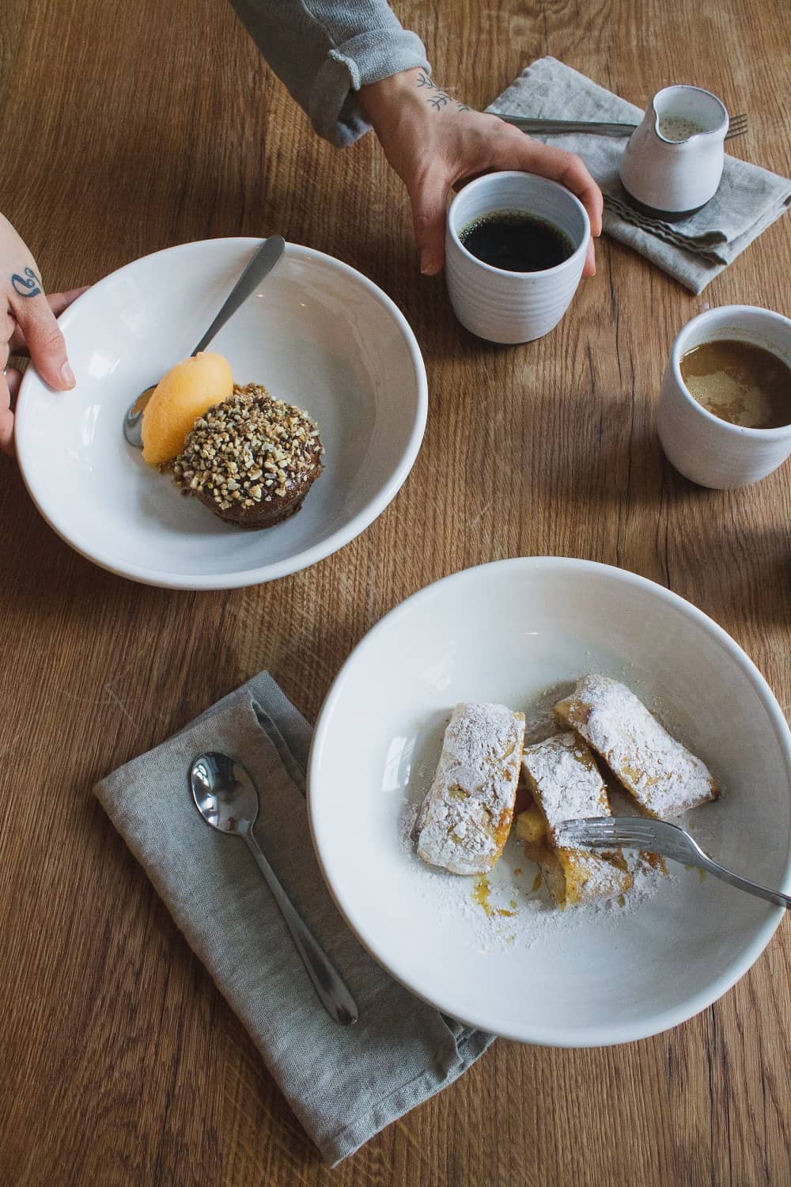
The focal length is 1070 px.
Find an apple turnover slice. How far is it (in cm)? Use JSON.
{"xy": [472, 790], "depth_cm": 47.7}
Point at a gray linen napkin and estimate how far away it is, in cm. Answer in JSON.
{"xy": [261, 939], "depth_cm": 48.1}
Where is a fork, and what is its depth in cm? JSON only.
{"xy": [603, 128], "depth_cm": 66.9}
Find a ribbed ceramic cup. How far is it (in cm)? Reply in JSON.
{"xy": [499, 286], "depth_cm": 56.0}
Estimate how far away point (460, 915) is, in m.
0.476
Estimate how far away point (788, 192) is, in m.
0.646
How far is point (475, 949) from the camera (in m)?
0.469
